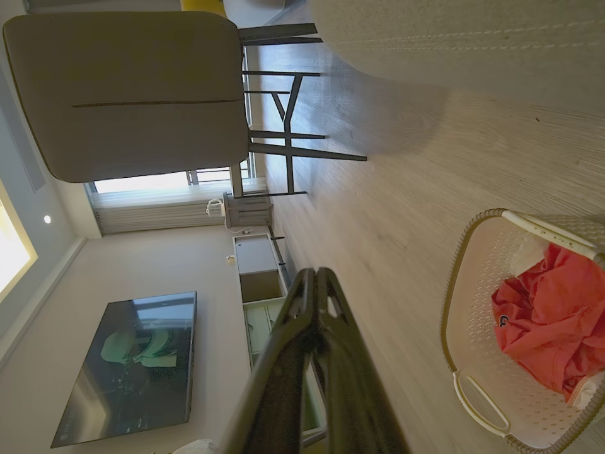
The Euclidean distance from the dark television seen at 132,359 to the spot at pixel 567,271 measures 2.65 metres.
Along the camera's viewing axis, the spot at pixel 190,227 is 3.73 metres out.
The actual distance between the spot at pixel 190,227 and the spot at pixel 587,364 is close to 3.76 metres.
The dark television seen at 132,359 sits 2.30 metres from the camera.
Between the spot at pixel 181,200 and the spot at pixel 352,159, the distance is 2.84 metres.
The actual distance between the spot at pixel 89,239 and the spot at pixel 388,266 is close to 3.82 metres.
Compared with the spot at pixel 567,271, the spot at pixel 89,239 is farther from the lens by 3.29 metres.
The spot at pixel 352,159 appears at a camera distance of 1.11 metres.
